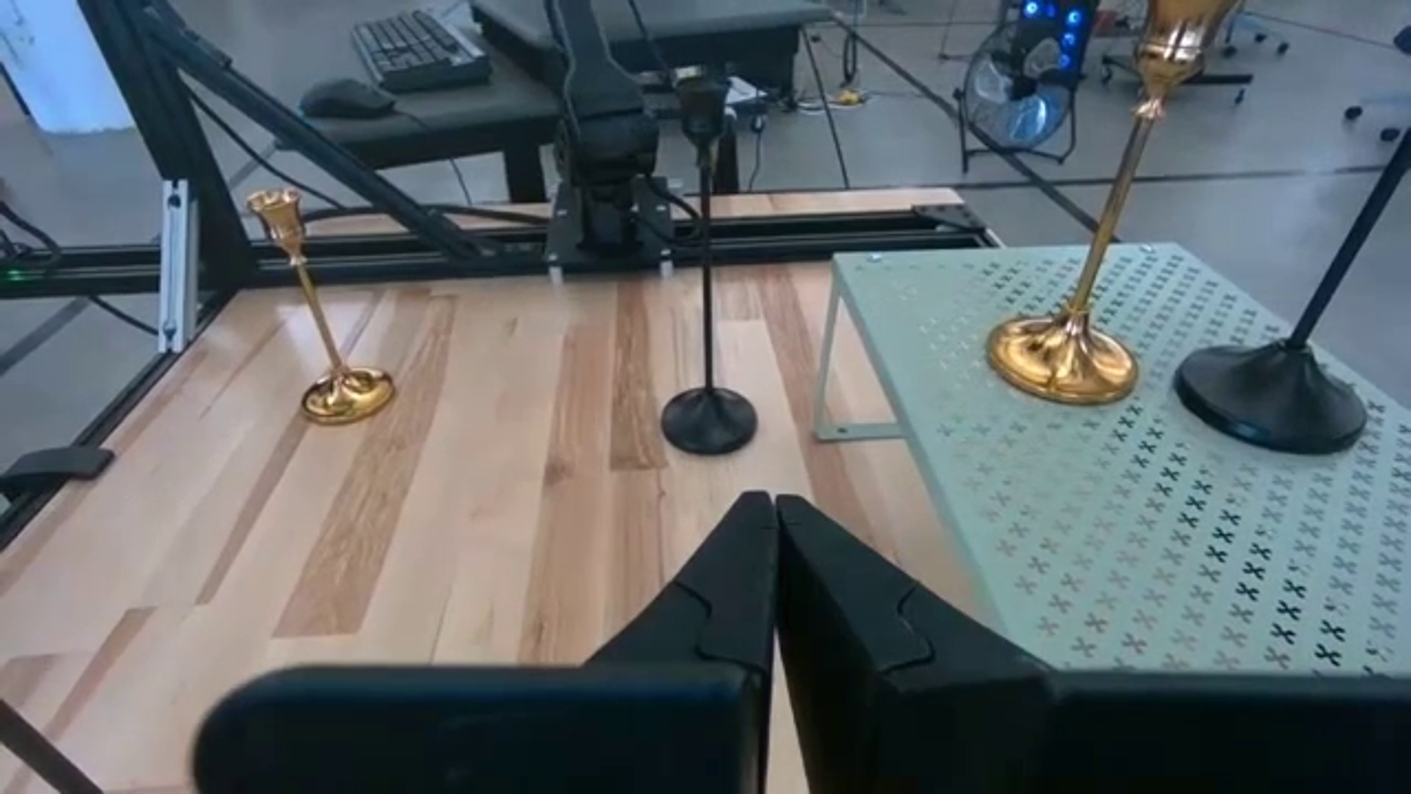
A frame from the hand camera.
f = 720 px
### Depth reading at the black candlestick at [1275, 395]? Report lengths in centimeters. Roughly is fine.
29

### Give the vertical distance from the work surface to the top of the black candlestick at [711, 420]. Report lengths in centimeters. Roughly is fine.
23

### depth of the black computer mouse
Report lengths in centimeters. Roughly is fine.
86

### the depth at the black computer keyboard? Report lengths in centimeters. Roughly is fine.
102

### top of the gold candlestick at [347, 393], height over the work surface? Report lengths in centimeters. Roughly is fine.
16

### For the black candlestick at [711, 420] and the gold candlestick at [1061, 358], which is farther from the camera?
black candlestick

